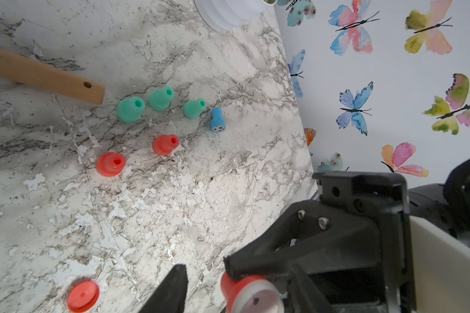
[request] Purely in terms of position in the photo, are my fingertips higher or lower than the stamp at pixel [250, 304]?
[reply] higher
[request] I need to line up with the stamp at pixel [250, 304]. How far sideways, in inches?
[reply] right by 0.3 inches
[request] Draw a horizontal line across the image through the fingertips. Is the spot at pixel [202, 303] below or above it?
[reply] below
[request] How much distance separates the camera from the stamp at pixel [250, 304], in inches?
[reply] 3.4 inches
